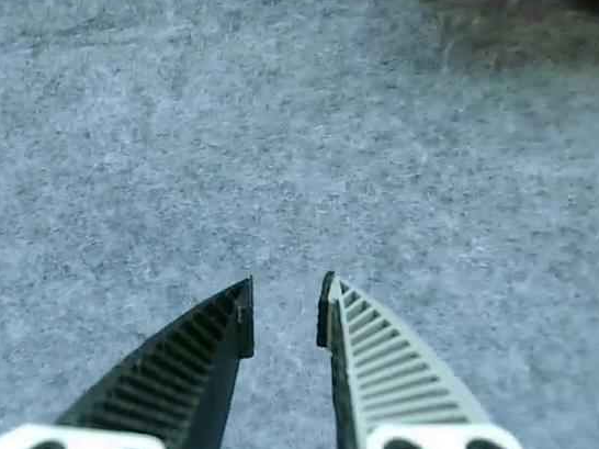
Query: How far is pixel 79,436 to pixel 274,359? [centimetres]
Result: That's roughly 10.2 cm.
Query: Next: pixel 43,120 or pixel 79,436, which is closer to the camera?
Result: Closer: pixel 79,436
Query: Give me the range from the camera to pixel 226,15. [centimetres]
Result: The camera is 18.0 cm from pixel 226,15.
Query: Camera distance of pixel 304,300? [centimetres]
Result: About 17.1 cm.
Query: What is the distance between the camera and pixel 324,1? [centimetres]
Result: 17.5 cm from the camera.
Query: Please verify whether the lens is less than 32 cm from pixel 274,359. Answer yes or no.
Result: Yes.
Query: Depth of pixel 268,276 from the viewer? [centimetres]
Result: 17.3 cm.
